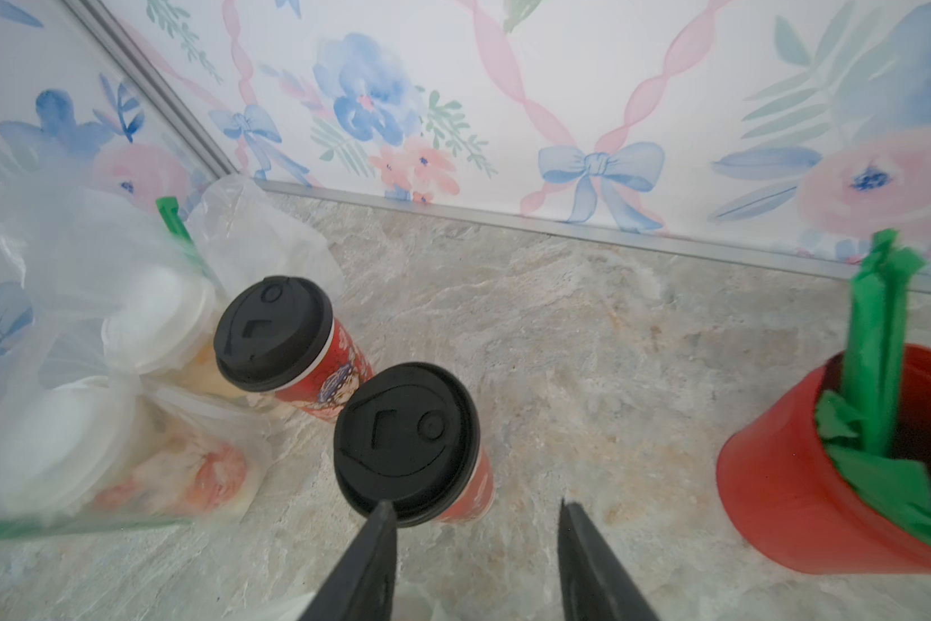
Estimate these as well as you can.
Q: What direction, left or right, puts the gripper in line with the red printed cup at pixel (289, 351)?
a) left b) right
A: a)
Q: In which lateral direction, left or right, does the red straw cup at pixel (802, 501) sit relative to the gripper?
a) left b) right
A: b)
Q: If I'm looking through this camera, how far away is the red straw cup at pixel (802, 501)?
a) 14.6 centimeters b) 9.6 centimeters c) 6.3 centimeters d) 22.3 centimeters
A: d)
